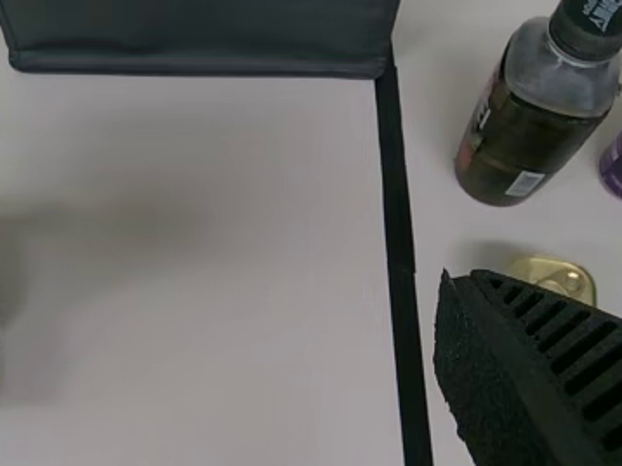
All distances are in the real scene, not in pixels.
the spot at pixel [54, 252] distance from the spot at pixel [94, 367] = 8.9 cm
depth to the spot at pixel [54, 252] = 46.5 cm
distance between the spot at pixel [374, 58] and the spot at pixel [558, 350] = 47.6 cm
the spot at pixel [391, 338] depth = 46.1 cm
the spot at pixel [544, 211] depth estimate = 51.5 cm
